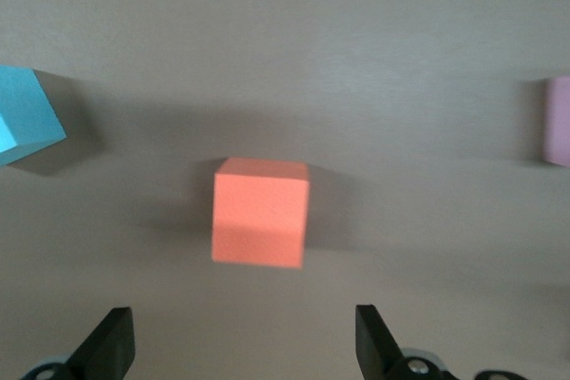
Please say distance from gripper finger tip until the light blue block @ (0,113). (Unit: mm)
I'd put it at 209 millimetres.
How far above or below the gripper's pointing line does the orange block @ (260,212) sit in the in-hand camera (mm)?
Moving 29 millimetres up aligns it.
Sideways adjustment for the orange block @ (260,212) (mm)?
From here, 5 millimetres right.
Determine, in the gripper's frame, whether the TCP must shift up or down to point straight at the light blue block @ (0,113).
It's up.
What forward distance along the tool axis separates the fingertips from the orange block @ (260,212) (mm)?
68 millimetres along the approach axis.
